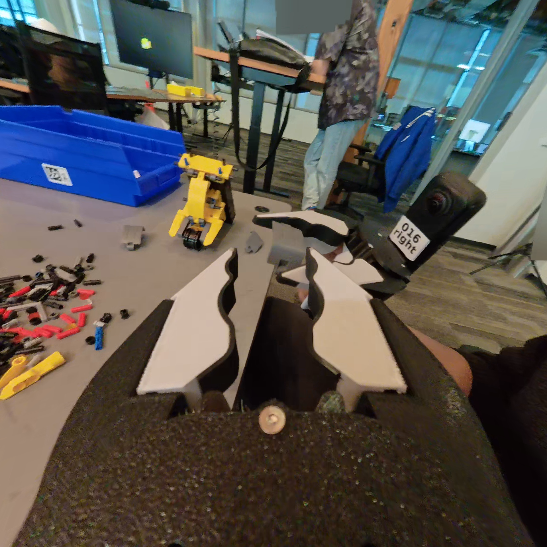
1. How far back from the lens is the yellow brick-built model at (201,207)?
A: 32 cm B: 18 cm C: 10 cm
A
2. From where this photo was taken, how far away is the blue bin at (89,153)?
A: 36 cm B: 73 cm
A
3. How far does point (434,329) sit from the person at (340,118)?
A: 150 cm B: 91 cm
A
